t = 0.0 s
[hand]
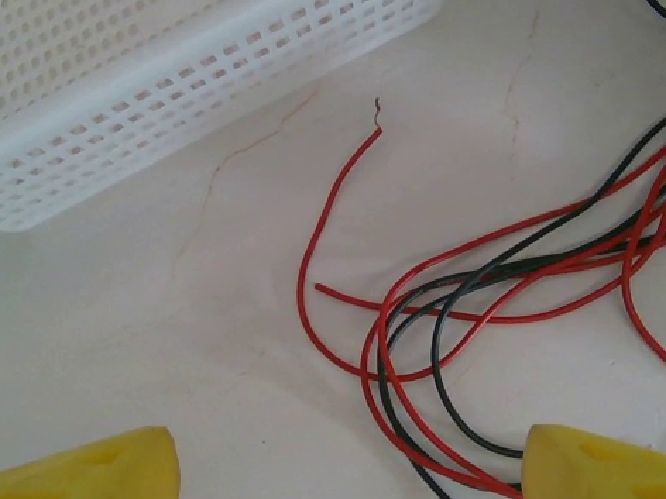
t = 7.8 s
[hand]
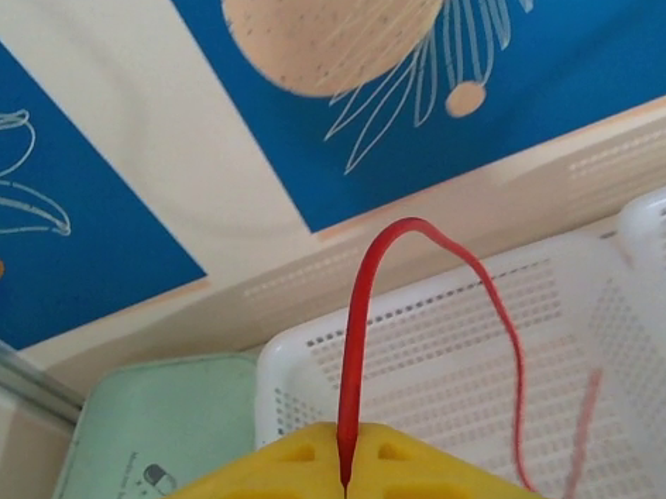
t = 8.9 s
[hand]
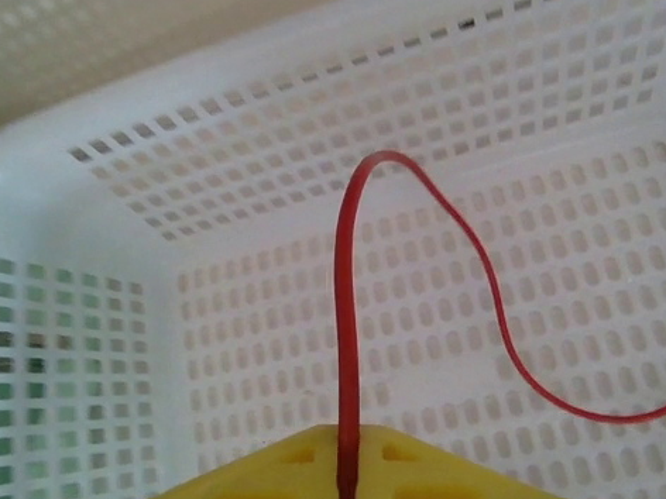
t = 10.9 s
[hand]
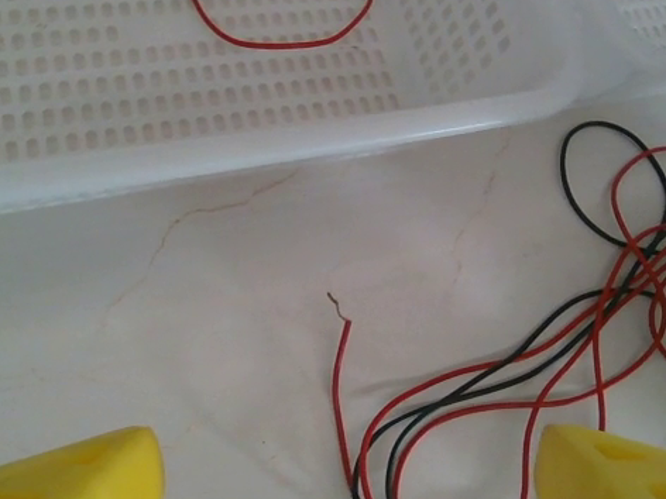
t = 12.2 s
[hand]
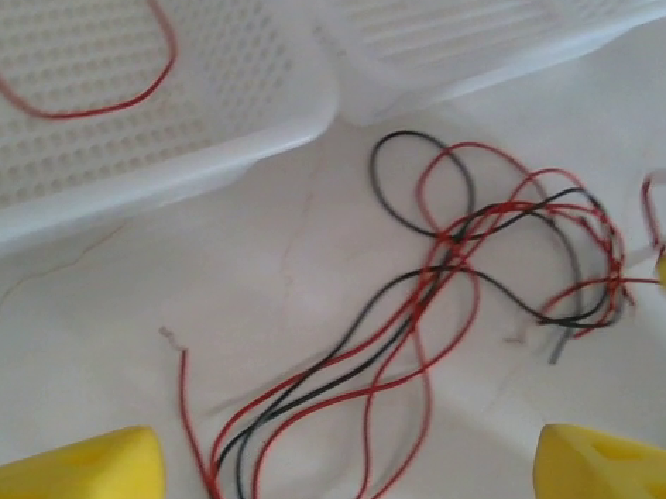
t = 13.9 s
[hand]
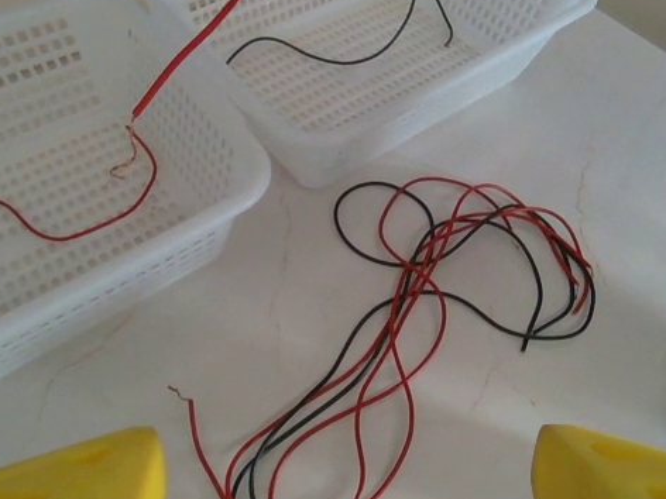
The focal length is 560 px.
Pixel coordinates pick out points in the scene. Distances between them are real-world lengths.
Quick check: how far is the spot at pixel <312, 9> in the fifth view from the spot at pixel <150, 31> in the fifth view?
14.4 cm

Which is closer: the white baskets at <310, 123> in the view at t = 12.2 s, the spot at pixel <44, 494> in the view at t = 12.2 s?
The spot at pixel <44, 494> in the view at t = 12.2 s

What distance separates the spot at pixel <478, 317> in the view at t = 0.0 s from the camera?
24.6 cm

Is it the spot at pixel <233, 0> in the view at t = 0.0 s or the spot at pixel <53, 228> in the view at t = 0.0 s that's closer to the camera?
The spot at pixel <233, 0> in the view at t = 0.0 s

